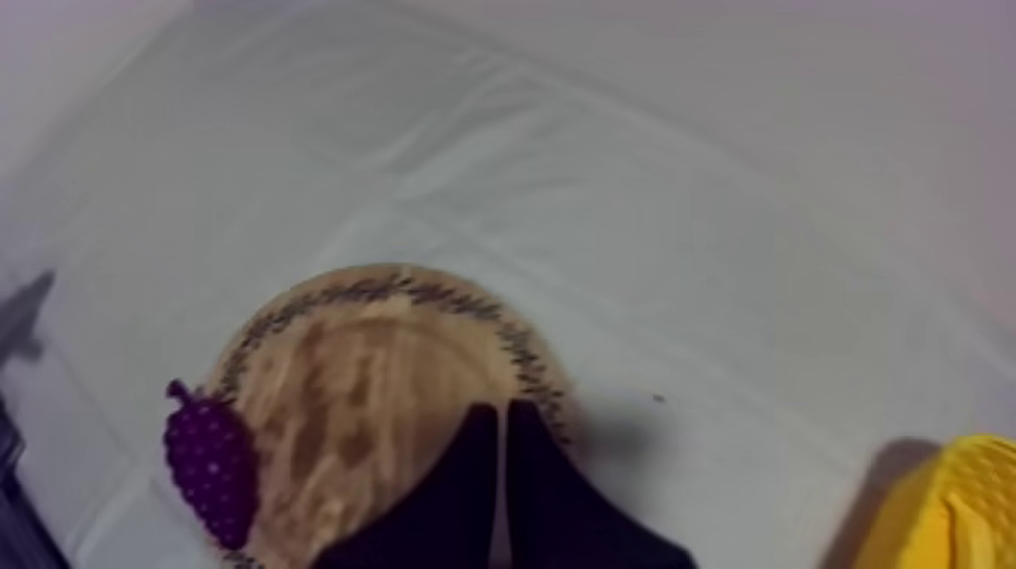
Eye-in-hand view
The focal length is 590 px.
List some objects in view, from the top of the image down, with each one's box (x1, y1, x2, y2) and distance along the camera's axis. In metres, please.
1. round wooden plate: [204, 265, 575, 569], 0.431 m
2. purple toy grapes: [163, 380, 259, 549], 0.360 m
3. yellow object: [854, 436, 1016, 569], 0.359 m

